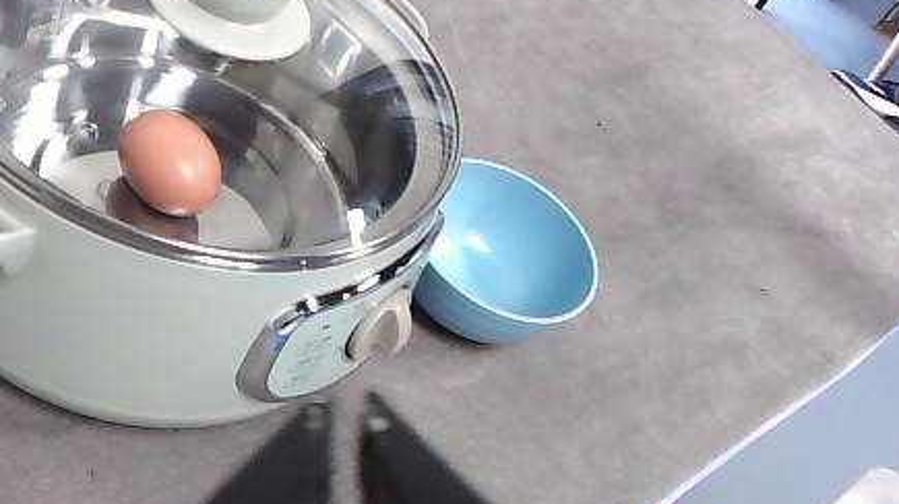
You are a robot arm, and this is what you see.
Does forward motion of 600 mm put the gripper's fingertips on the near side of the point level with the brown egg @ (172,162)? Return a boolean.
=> False
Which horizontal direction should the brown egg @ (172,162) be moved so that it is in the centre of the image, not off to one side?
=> Right
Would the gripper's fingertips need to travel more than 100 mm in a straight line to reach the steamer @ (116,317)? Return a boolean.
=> True
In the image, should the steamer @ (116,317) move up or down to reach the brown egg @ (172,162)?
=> Up
